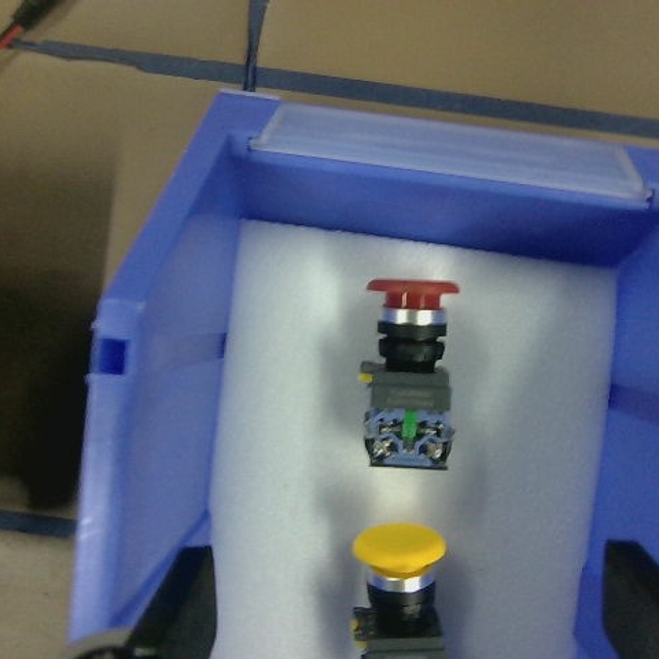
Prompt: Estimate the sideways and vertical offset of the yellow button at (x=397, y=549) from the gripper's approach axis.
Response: right by 0.4 cm and down by 4.6 cm

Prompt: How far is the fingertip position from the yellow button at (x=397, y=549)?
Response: 11.2 cm

